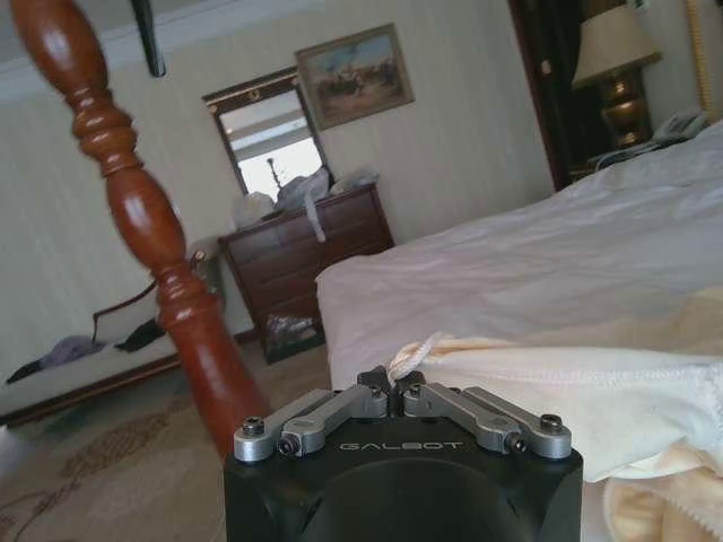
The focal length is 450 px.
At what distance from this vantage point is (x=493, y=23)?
3605mm

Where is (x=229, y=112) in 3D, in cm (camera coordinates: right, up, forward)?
(-102.4, 126.2, 338.3)

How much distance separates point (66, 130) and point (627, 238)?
3.790 meters

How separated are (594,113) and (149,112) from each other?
3.445 metres

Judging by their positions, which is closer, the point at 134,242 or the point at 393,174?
the point at 134,242

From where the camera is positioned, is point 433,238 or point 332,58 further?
point 332,58

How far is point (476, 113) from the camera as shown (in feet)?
12.155

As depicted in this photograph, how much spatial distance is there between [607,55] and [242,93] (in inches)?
96.30

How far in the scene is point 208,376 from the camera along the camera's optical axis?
617mm

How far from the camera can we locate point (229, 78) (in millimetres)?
3397

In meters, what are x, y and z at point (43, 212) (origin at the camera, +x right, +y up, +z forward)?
(-2.448, 0.494, 3.365)

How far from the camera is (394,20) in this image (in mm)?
3498

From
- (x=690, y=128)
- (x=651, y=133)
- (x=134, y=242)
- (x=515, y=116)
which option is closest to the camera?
(x=134, y=242)

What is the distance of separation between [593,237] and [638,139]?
76.65 inches

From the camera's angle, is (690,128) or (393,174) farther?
(393,174)

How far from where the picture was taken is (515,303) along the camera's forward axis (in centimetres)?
77.1

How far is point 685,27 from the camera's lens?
2.231m

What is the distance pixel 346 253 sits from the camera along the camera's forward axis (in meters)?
3.217

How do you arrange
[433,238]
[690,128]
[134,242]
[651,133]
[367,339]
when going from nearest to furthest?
[134,242] < [367,339] < [433,238] < [690,128] < [651,133]

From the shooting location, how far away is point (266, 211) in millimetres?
3243

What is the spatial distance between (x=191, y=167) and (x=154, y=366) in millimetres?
1549

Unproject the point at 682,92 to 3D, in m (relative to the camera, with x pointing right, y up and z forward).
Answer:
(1.710, 0.996, 2.367)

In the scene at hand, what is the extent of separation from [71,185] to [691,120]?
402.2cm
